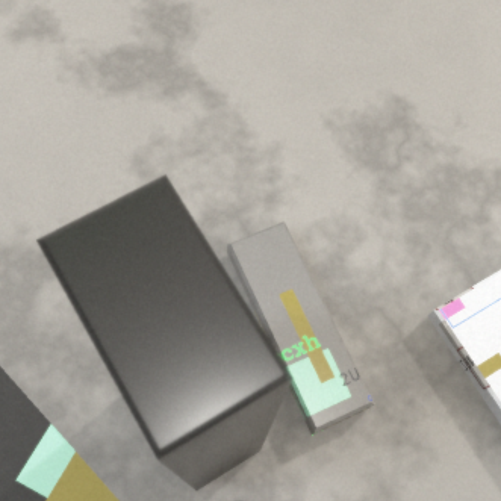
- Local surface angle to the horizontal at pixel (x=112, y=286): 0 degrees
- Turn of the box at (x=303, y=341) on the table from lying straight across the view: 66 degrees
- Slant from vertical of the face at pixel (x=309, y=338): 90 degrees
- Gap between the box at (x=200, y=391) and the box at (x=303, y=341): 1.3 cm
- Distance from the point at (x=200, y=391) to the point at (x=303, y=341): 9.4 cm
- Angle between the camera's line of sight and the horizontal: 69 degrees
